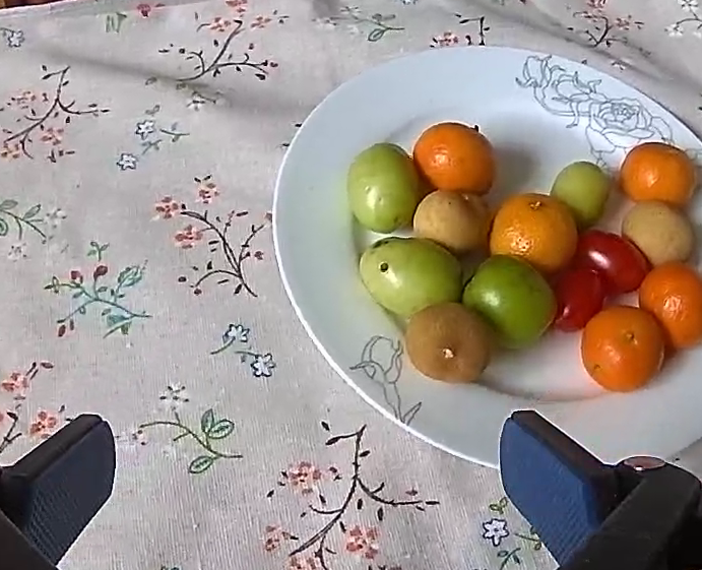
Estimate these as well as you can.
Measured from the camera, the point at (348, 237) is 28.3 cm away.
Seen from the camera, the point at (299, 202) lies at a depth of 28.5 cm.
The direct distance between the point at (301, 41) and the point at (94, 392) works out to 19.0 cm.
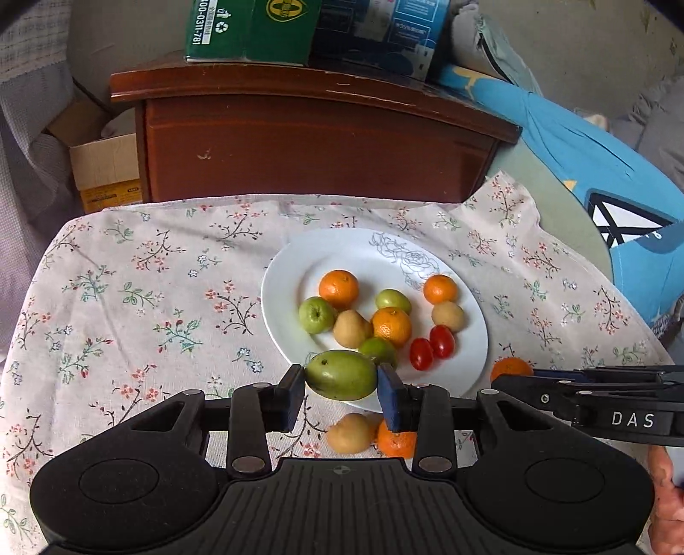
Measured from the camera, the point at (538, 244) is 33.8 cm away.
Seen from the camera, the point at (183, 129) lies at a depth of 25.0 cm.
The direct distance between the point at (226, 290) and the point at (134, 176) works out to 28.0 cm.
